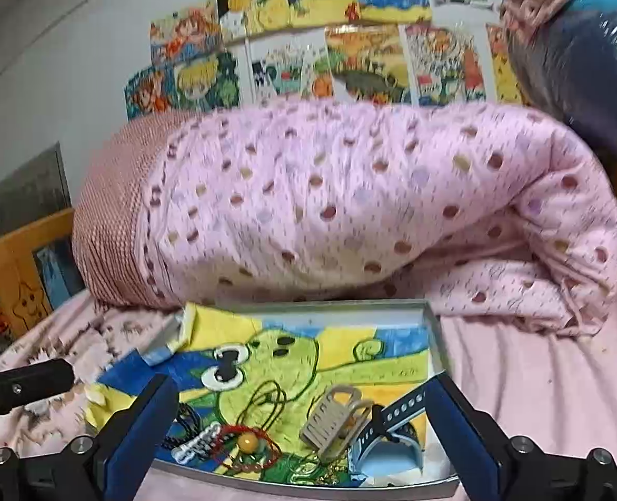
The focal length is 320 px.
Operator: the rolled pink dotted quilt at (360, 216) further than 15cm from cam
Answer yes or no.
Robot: yes
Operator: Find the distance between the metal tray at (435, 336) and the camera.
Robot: 32.5cm
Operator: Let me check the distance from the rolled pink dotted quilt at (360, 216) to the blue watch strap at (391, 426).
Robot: 22.6cm
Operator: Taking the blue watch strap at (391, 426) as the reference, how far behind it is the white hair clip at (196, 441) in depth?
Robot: 7.2cm
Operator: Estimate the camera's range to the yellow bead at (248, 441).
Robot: 23.3cm
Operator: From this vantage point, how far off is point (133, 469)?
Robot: 6.4cm
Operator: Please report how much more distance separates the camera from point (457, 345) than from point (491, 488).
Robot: 27.4cm
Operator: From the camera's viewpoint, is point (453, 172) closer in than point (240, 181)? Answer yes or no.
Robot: yes
